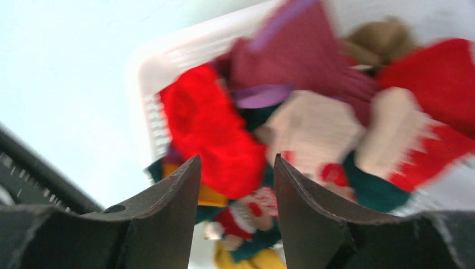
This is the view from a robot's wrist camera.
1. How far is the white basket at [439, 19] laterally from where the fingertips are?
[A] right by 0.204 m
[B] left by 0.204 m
A
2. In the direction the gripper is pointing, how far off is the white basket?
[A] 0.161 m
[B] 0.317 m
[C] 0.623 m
A
